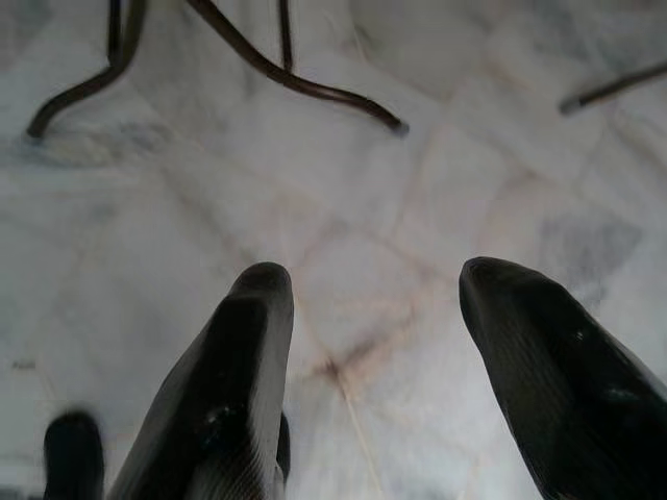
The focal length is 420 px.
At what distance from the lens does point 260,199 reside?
72.9cm

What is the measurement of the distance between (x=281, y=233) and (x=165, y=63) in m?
0.424

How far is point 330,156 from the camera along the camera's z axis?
76.5 cm

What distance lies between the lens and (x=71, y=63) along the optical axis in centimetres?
82.0

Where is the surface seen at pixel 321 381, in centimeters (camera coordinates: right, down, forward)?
(-1.8, 21.1, 65.6)

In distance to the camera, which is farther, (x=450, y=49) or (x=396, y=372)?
(x=450, y=49)

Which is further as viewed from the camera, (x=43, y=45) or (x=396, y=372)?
(x=43, y=45)

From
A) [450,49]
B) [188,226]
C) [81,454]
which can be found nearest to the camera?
[81,454]

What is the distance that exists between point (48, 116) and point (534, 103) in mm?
889

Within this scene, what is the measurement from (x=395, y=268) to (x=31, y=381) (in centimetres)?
58.5

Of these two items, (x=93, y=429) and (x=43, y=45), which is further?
(x=43, y=45)

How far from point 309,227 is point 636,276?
23.42 inches

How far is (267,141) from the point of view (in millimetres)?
771

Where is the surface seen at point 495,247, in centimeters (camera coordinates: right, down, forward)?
(28.6, 0.2, 73.9)

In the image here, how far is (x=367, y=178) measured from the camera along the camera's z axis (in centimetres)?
75.5

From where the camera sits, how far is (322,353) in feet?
2.184

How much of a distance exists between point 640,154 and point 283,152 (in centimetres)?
69.7

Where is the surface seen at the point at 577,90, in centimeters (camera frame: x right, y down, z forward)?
(49.3, -31.4, 84.1)

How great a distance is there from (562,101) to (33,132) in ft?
3.240

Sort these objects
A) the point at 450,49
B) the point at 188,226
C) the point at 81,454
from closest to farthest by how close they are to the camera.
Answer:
the point at 81,454
the point at 188,226
the point at 450,49

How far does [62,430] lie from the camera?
59.8cm

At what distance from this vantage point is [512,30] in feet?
2.822

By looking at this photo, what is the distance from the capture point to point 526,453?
0.080 metres
